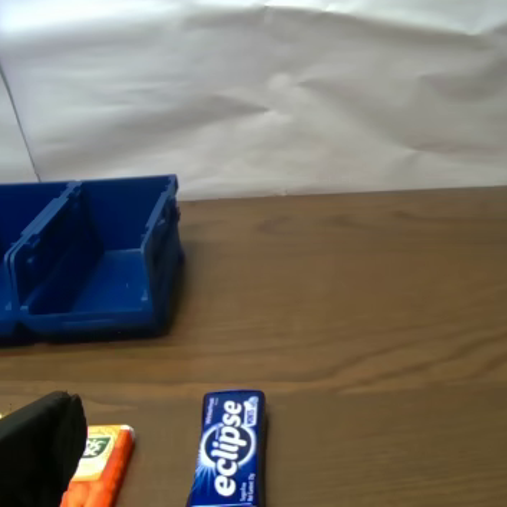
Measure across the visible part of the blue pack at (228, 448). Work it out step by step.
Real size ≈ 3.6 cm
Endpoints: (199, 448), (263, 450)
Apparent size = sqrt((263 - 199)^2 + (450 - 448)^2) = 64 px
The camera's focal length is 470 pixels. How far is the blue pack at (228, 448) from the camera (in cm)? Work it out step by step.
Depth = focal length * real size / apparent size = 470 * 3.6 / 64 = 26.4 cm
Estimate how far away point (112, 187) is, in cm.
46.3
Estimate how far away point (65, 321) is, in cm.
35.2
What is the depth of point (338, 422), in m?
0.31
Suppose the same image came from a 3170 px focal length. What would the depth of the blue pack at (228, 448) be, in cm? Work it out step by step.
Depth = focal length * real size / apparent size = 3170 * 3.6 / 64 = 178.3 cm
